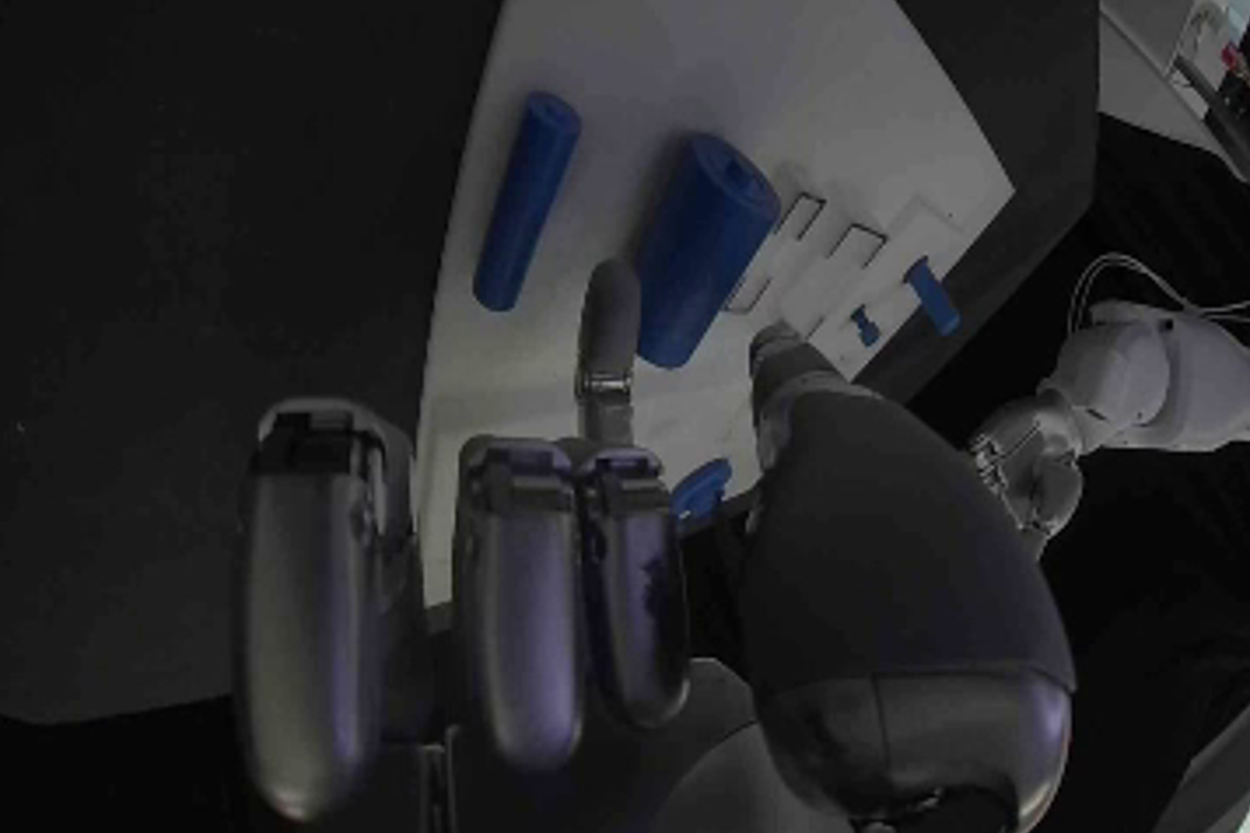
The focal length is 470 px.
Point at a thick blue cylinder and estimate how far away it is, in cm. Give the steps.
Position in the image: (716, 208)
Endpoints: (649, 235), (740, 273)
Apparent size = √((740 − 649)² + (273 − 235)²) = 99 px
Real size ≈ 3.0 cm
Depth = focal length × real size / apparent size = 470 × 3.0 / 99 = 14.2 cm
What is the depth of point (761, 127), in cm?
14.9
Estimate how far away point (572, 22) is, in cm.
9.6
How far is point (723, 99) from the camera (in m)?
0.13
